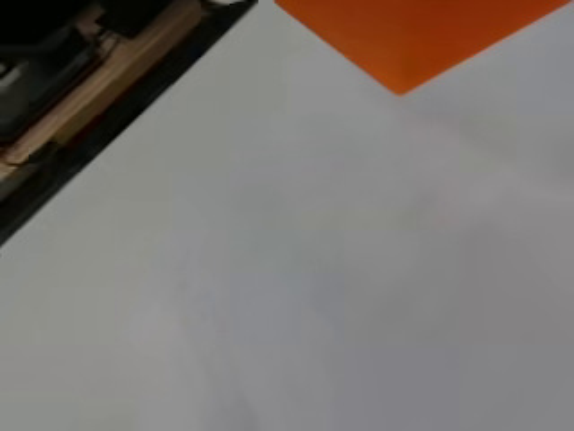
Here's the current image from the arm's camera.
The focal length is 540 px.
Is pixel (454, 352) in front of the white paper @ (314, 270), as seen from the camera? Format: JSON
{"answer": true}
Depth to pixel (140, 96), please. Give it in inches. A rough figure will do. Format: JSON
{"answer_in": 42}
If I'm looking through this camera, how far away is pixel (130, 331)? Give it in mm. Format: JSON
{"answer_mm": 395}
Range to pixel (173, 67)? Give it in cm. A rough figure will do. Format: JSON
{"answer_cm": 107}
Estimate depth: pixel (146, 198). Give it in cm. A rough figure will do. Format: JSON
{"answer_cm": 49}
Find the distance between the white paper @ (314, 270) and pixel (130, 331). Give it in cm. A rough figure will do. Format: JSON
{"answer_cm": 15}
